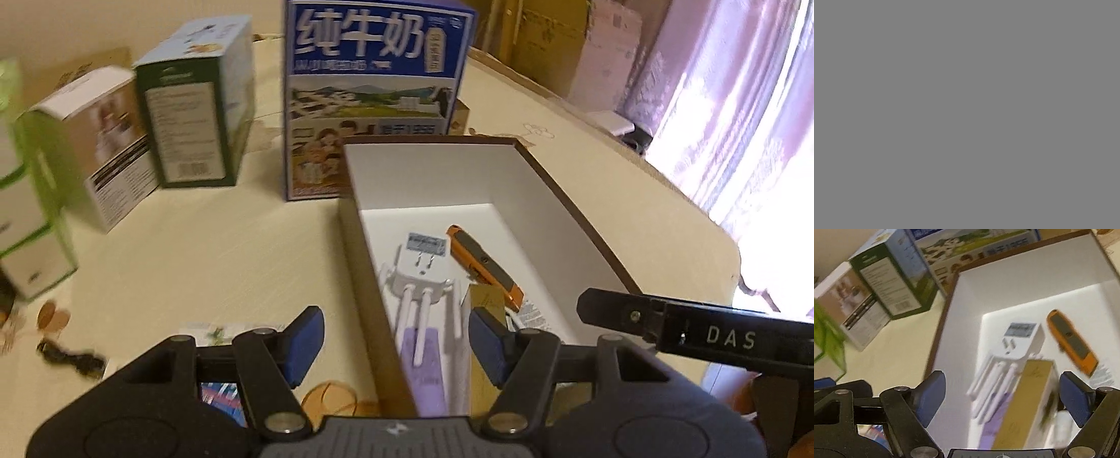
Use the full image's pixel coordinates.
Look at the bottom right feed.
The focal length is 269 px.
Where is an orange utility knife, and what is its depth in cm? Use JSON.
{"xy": [1071, 341], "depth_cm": 38.1}
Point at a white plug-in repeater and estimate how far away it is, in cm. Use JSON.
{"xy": [1019, 340], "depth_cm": 39.8}
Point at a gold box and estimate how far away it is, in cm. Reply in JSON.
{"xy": [1028, 404], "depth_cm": 28.5}
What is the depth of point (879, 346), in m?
0.600
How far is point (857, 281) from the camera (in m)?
0.582
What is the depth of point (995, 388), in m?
0.390
